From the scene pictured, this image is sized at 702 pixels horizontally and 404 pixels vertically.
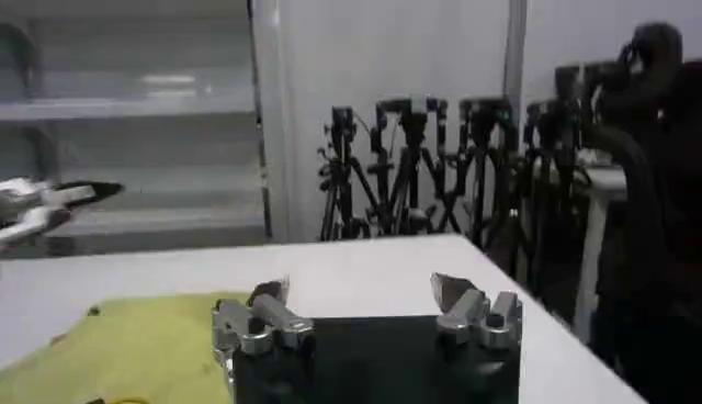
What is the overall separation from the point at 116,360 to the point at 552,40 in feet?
6.634

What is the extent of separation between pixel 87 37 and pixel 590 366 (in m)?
1.821

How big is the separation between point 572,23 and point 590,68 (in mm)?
375

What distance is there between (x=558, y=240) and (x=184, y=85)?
1.608 meters

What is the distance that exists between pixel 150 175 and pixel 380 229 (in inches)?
38.32

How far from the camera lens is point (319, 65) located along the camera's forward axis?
1.650 metres

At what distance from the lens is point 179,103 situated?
3.599ft

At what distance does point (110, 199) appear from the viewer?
143.8cm

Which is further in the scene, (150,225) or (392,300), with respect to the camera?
(150,225)

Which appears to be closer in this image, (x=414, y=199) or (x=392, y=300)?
(x=392, y=300)

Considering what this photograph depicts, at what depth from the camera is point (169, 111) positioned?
3.631 ft

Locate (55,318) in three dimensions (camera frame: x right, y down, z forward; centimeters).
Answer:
(-42.1, 15.4, 50.4)

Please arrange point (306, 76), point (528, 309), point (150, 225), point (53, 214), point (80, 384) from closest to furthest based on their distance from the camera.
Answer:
point (53, 214) → point (80, 384) → point (528, 309) → point (150, 225) → point (306, 76)

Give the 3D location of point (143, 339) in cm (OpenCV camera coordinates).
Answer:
(-25.7, 15.8, 43.7)

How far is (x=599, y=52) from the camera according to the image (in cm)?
173.7

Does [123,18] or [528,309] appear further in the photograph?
[123,18]

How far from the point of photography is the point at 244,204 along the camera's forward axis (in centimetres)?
128.1

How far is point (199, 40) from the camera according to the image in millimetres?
1417

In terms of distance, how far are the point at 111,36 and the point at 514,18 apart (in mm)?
1724

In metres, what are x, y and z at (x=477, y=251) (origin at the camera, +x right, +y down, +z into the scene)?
(0.232, 0.081, 0.688)

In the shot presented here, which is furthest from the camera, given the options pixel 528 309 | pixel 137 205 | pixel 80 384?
pixel 137 205

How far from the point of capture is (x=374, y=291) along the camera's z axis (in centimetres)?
55.3

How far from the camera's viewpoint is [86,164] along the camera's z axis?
57.76 inches
